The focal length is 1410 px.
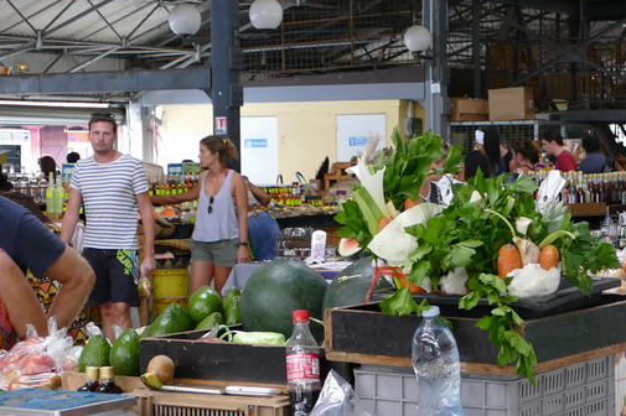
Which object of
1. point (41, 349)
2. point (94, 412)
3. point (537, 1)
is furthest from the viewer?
point (537, 1)

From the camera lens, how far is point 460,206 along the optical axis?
3342 millimetres

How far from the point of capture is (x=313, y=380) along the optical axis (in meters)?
3.39

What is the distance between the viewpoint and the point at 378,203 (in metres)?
3.50

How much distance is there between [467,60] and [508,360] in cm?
2101

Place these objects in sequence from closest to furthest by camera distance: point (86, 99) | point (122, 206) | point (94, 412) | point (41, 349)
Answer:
point (94, 412) < point (41, 349) < point (122, 206) < point (86, 99)

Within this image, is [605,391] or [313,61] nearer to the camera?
[605,391]

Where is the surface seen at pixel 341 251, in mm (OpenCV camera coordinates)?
(72, 111, 3574)

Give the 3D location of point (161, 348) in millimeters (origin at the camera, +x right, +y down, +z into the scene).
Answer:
(-395, 370, 3747)

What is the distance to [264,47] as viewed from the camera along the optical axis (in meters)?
26.3

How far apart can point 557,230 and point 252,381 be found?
34.4 inches

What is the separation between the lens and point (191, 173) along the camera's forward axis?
17247mm

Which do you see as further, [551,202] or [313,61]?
[313,61]

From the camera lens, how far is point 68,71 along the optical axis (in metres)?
27.1

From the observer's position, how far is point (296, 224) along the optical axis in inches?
609

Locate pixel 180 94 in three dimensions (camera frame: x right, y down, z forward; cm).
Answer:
(-267, -229, 2946)

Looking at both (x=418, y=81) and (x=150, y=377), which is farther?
(x=418, y=81)

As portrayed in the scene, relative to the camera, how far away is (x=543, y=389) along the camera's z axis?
327cm

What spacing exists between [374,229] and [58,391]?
87 cm

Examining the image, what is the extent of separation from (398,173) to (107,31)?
74.0 feet

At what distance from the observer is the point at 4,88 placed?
23.4 m

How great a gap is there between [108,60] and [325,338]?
24.3m

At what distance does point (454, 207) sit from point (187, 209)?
1079cm
